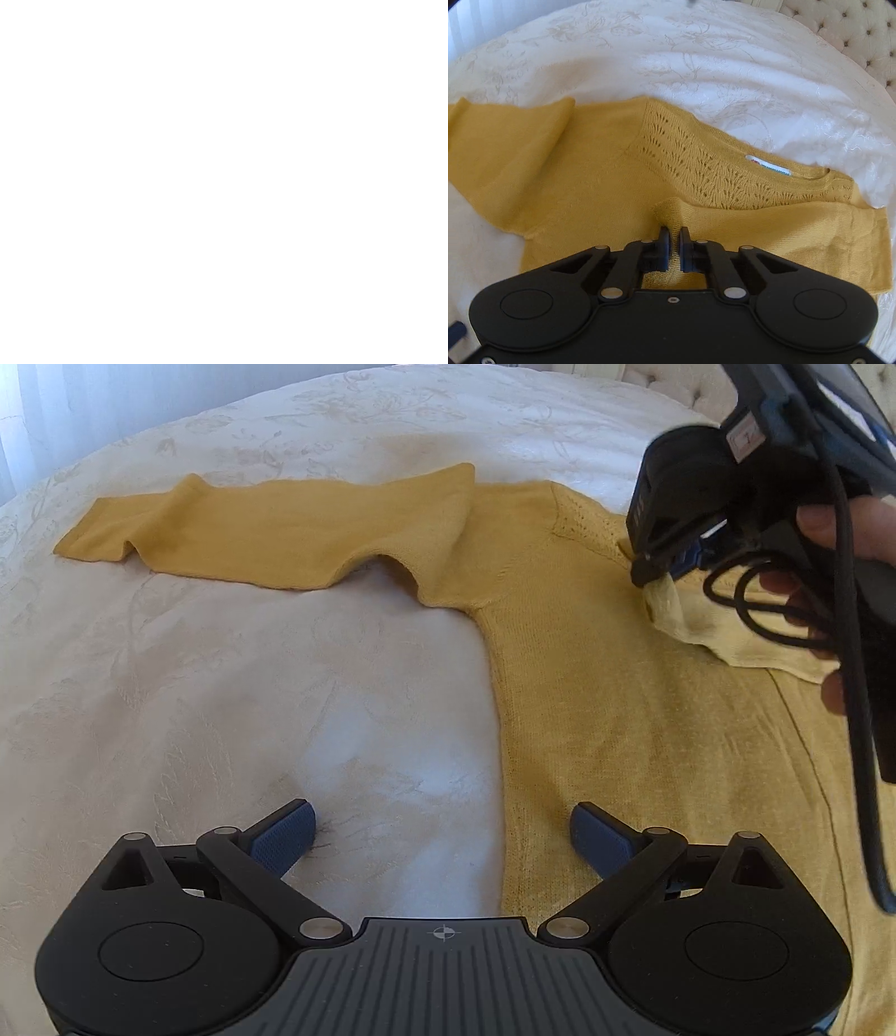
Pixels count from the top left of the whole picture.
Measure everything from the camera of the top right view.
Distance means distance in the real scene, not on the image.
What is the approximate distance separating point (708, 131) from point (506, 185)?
7.76 inches

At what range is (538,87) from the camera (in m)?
0.202

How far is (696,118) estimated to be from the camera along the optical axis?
216 mm

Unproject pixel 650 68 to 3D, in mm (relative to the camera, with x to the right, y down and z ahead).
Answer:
(-32, -154, 246)

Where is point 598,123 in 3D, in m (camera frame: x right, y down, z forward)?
(-0.075, -0.058, 0.188)

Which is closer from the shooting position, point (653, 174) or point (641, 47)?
point (653, 174)

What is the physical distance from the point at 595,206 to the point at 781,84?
33.2cm

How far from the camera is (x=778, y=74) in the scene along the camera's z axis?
1.000ft

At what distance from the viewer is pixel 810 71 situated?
1.155 feet

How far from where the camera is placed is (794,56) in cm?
39.9

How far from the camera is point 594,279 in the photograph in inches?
2.65

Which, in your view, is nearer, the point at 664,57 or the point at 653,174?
the point at 653,174

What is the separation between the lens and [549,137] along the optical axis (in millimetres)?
158

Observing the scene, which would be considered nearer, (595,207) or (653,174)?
(595,207)

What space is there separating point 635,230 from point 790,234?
0.136m

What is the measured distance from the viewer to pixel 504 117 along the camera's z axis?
17.6 cm

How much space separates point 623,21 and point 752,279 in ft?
1.519
